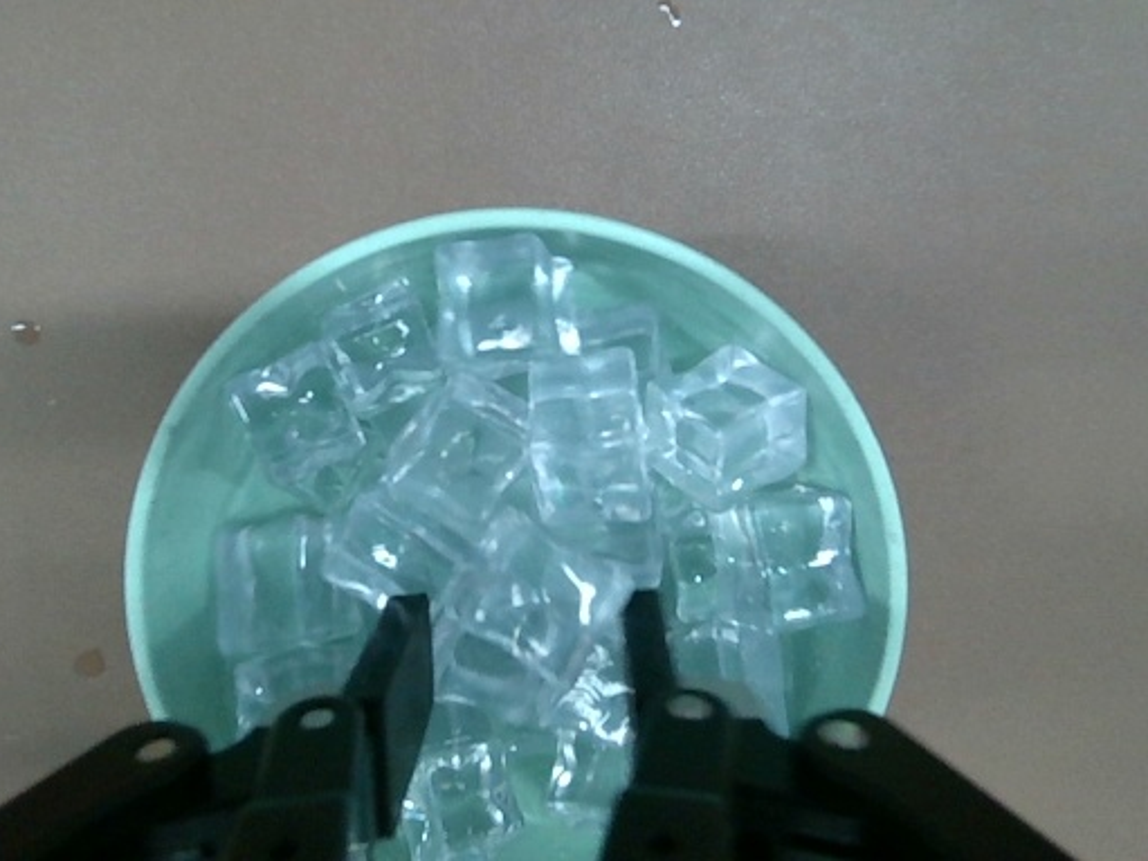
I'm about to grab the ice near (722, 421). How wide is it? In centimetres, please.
~3.1 centimetres

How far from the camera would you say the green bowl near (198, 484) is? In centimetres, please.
~15.5 centimetres

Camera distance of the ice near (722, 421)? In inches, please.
~6.3 inches

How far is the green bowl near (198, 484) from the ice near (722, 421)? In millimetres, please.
~95 millimetres

